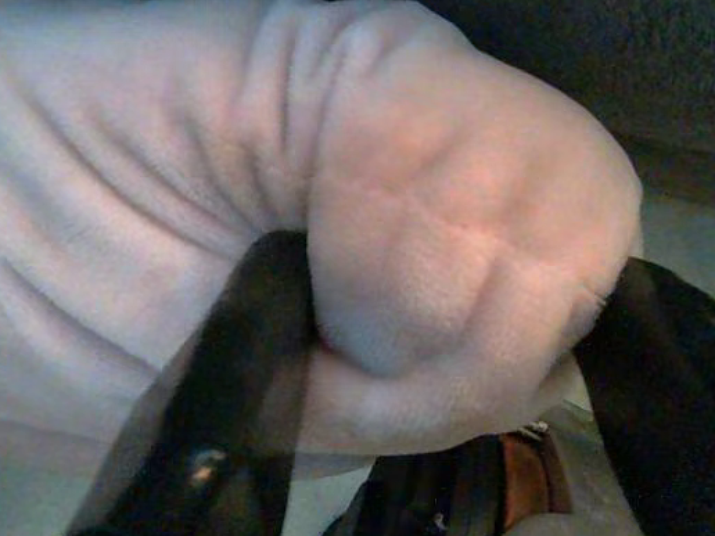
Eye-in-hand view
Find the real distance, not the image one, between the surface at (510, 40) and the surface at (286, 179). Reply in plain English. The vector from the surface at (510, 40) to the surface at (286, 179) has a length of 5.4 cm.
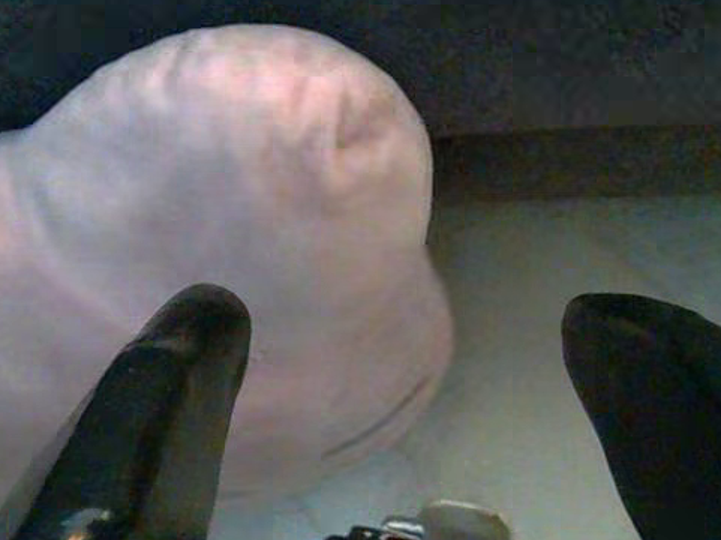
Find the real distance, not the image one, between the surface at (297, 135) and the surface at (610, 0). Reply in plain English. The vector from the surface at (297, 135) to the surface at (610, 0) has a length of 9.7 cm.
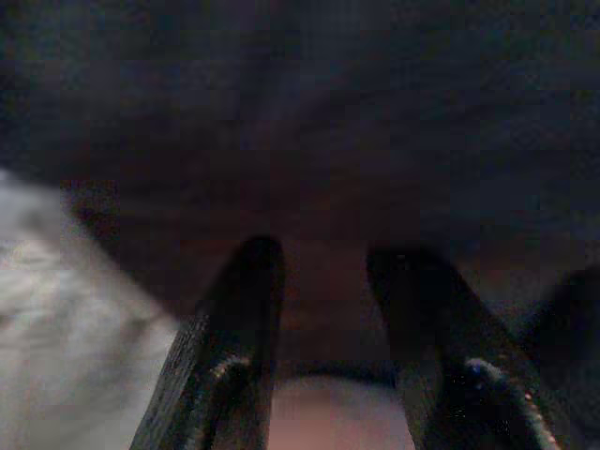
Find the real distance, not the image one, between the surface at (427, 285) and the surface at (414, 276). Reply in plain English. The vector from the surface at (427, 285) to the surface at (414, 276) has a length of 0.3 cm.
